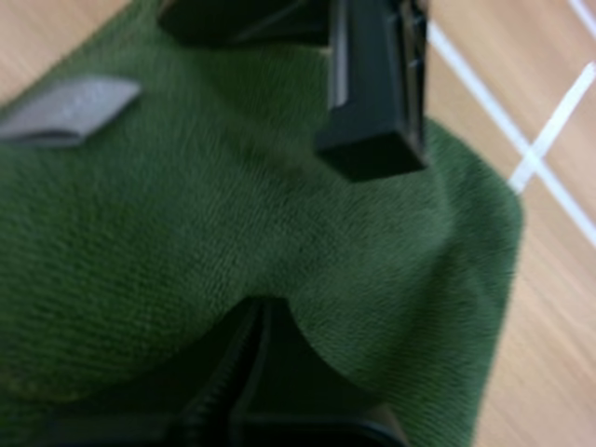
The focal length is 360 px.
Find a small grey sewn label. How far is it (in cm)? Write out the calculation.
Location: (77, 106)
Edge pixels: (19, 144), (123, 78)
Size in the image = √((123 − 19)² + (144 − 78)²) = 123 px
Actual size ≈ 4.2 cm
Depth = focal length × actual size ÷ size in the image = 360 × 4.2 ÷ 123 = 12.3 cm
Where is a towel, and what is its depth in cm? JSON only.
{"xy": [199, 205], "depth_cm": 13.2}
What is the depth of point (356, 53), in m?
0.091
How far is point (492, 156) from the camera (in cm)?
23.6
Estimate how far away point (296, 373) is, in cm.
6.8
